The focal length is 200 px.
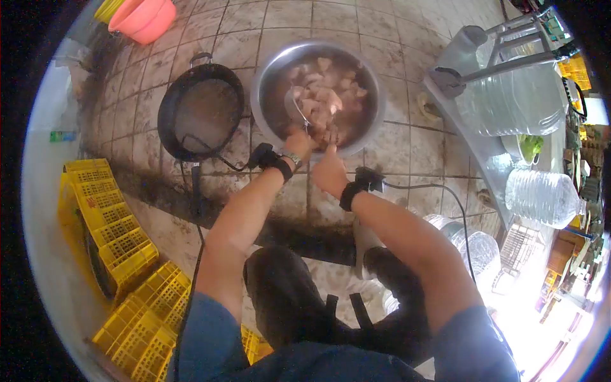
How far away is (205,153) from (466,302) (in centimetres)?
77.3

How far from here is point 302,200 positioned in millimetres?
689

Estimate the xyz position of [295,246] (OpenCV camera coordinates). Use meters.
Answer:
(-0.091, 0.202, 0.696)

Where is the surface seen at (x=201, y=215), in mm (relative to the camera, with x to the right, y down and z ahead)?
(-436, 88, 621)

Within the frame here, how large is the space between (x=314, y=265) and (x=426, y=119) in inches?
30.16

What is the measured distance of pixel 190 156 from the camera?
1.923ft

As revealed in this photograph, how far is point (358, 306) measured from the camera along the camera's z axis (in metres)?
0.46

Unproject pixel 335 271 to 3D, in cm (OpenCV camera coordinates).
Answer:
(6.0, 31.1, 71.7)

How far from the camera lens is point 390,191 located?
0.73 meters

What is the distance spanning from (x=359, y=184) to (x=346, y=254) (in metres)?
0.45

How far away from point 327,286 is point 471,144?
0.77 metres

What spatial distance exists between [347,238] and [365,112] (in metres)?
0.47

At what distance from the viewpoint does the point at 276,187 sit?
37.6 cm

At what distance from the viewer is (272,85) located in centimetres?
54.5

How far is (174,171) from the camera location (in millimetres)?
597

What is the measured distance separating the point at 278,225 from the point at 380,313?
638 millimetres

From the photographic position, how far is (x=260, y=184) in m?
0.34

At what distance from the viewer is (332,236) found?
71.7 cm
